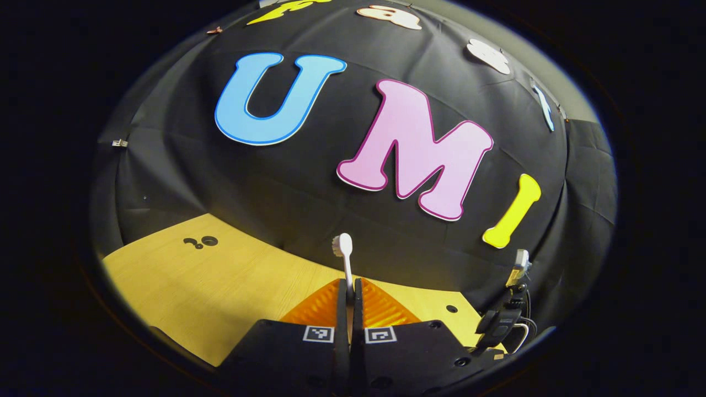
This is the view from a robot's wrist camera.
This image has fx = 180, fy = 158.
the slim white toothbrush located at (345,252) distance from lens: 6 inches
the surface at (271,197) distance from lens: 16 inches
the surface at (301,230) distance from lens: 18 inches
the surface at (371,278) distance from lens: 21 inches
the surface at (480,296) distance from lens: 22 inches
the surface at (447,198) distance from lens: 15 inches
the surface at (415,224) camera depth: 17 inches
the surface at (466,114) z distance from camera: 12 inches
